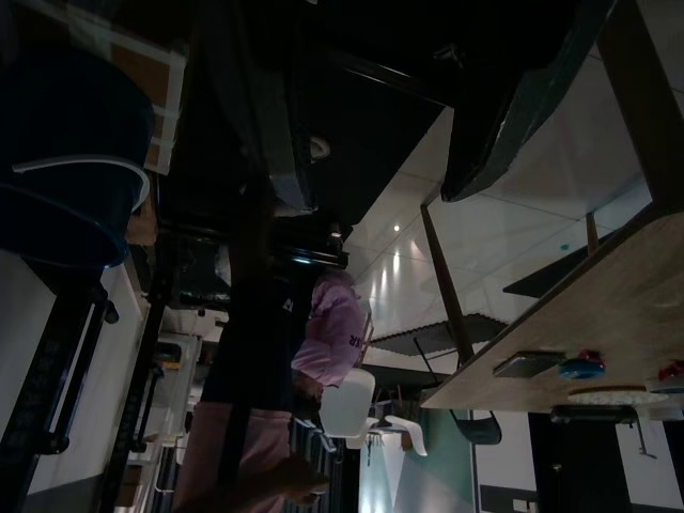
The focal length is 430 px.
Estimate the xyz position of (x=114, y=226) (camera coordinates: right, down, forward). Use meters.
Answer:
(-0.367, -0.055, 0.689)

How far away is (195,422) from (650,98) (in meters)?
1.031

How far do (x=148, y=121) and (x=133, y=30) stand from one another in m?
0.158

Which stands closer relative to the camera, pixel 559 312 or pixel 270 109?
pixel 270 109

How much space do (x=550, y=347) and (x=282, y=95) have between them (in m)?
0.690

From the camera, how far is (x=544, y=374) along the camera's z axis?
0.813m

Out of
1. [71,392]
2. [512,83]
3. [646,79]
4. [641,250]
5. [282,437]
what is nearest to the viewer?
[512,83]

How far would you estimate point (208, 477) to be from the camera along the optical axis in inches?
36.29

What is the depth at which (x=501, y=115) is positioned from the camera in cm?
7.3

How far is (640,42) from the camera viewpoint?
0.491 meters

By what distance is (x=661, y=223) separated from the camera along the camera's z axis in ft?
1.068

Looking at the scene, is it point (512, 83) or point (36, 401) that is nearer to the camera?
point (512, 83)

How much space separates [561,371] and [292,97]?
80.3 centimetres

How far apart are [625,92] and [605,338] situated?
31.6 cm

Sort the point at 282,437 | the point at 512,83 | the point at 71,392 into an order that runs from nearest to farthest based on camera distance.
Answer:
the point at 512,83, the point at 71,392, the point at 282,437

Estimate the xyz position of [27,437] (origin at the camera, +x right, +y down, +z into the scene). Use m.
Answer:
(-0.572, 0.319, 0.777)

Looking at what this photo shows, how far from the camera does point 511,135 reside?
7.6 centimetres

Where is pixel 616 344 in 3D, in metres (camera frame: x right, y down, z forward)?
(0.386, 0.121, 0.622)

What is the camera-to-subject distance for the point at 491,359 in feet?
2.411

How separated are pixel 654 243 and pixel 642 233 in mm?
19

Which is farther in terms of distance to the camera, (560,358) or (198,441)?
(198,441)

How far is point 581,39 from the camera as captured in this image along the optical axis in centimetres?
6.2

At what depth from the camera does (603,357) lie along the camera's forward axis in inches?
27.25
